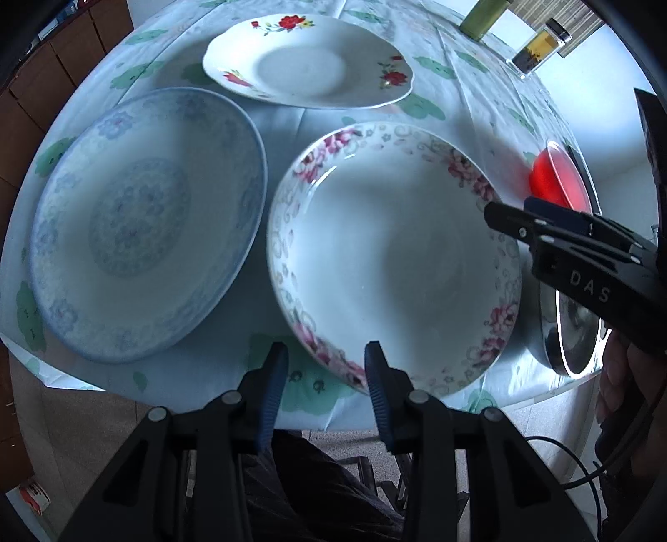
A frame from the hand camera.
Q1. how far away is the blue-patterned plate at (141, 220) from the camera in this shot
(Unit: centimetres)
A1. I'd estimate 12.6 centimetres.

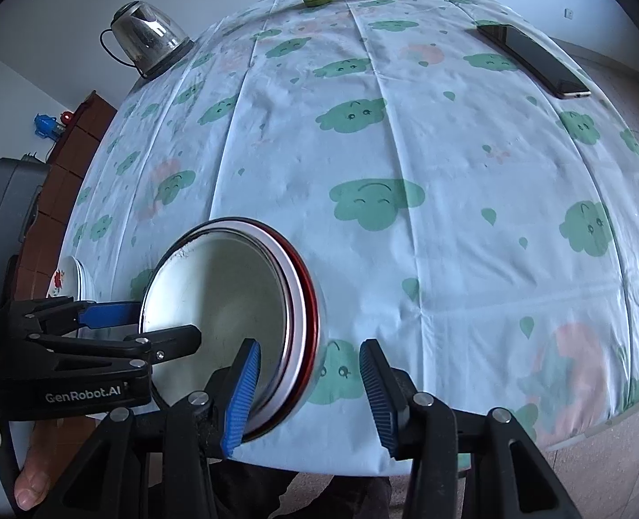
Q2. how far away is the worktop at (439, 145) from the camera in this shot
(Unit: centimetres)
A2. I'd estimate 19.2 centimetres.

